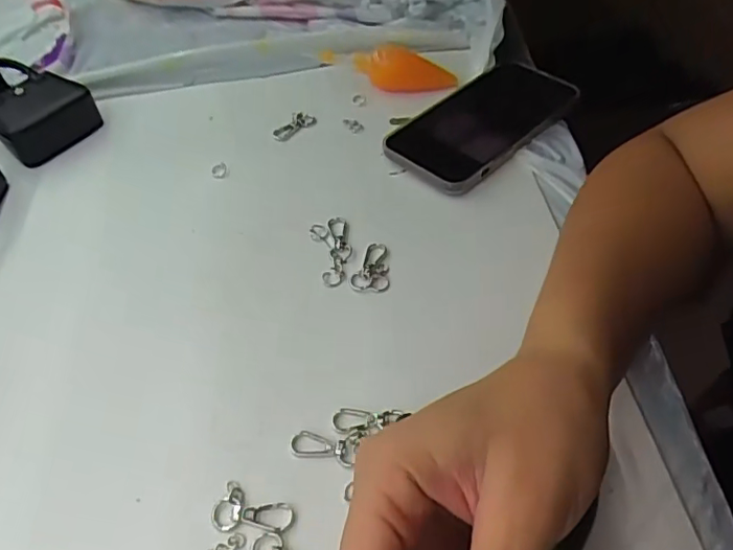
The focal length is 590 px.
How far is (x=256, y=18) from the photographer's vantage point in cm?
61.4

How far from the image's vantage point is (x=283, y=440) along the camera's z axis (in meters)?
0.315

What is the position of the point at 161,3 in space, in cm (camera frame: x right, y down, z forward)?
(-22.3, -29.6, 65.3)

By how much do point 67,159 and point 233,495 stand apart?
337 mm

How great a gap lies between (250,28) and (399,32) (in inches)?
6.52

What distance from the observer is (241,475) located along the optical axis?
304 mm

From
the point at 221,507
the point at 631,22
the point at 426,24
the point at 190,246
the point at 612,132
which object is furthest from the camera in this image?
the point at 612,132

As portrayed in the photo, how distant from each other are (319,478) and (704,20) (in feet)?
3.784

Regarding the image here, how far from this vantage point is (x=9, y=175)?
1.622 feet

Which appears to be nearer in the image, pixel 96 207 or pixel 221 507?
pixel 221 507

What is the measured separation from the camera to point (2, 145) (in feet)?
1.648

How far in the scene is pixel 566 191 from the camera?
0.419 meters

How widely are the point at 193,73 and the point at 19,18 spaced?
24.3cm

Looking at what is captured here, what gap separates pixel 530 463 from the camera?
17.2 centimetres

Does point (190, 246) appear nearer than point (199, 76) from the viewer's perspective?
Yes

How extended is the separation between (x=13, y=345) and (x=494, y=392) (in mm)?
320

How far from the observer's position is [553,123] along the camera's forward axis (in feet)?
1.522

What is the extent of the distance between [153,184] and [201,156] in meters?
0.043

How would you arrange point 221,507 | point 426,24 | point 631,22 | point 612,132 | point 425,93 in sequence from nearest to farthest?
point 221,507
point 425,93
point 426,24
point 631,22
point 612,132

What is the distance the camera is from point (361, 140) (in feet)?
1.581

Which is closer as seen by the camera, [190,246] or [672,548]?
[672,548]

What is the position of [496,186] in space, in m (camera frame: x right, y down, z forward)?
(0.094, -0.064, 0.428)

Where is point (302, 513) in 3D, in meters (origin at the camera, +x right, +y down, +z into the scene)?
(-0.031, 0.116, 0.289)
